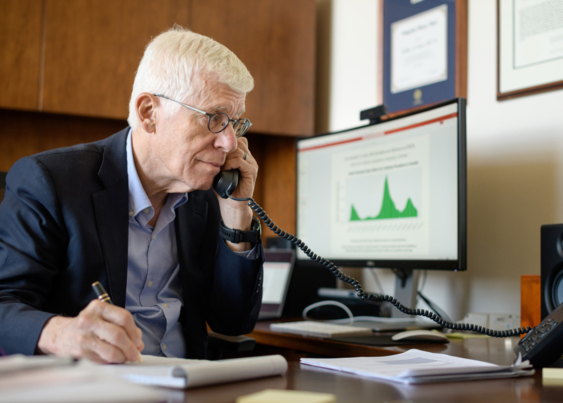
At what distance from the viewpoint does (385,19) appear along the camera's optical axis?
6.70 ft

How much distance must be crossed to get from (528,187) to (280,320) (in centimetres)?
86

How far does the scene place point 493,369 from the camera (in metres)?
0.81

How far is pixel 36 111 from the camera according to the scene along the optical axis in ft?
6.42

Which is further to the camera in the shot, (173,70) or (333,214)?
(333,214)

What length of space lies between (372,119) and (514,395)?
115 centimetres

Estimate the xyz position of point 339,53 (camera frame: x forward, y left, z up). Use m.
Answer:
(2.30, -0.25, 0.64)

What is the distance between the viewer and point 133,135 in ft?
4.29

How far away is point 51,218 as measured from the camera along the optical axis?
1081mm

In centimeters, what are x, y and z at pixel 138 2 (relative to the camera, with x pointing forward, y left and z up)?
(204, 55, 76)

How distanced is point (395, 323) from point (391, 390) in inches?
34.3

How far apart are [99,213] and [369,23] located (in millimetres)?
1442

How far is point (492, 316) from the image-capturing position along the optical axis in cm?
143

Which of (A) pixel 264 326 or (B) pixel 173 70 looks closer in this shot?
(B) pixel 173 70

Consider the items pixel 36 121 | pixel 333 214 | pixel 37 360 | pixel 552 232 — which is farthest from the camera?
pixel 36 121

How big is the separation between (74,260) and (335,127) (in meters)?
1.44

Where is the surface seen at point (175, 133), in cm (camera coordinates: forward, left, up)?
(121, 24, 16)

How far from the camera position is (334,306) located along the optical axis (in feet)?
6.11

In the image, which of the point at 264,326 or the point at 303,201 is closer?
the point at 264,326

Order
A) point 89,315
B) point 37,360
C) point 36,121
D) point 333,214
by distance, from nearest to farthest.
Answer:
point 37,360, point 89,315, point 333,214, point 36,121

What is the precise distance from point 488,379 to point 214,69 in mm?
829

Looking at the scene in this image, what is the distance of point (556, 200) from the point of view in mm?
1444

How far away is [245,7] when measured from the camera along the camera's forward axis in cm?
220
